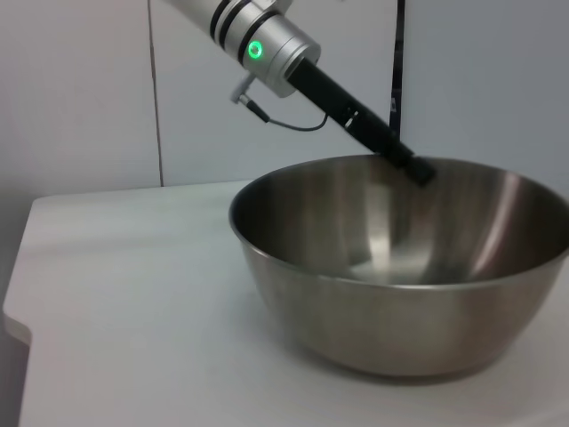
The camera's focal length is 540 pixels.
Prompt: Tell me if point (523,372) is farther away than point (435,19). Reply YES or NO.
Response: NO

Prompt: Tell me if point (492,101) is farther away than point (334,32). Reply YES or NO.
Response: NO

Prompt: Tell me if point (423,172) is farther away than point (234,113). Reply YES or NO.
Response: NO

Prompt: Does point (41,355) sit beyond the 90 cm mark from the camera? Reply YES or NO.
Response: NO

